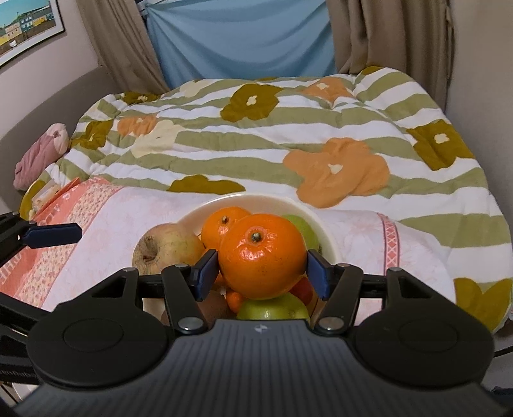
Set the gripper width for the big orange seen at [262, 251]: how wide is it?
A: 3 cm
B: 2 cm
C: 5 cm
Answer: C
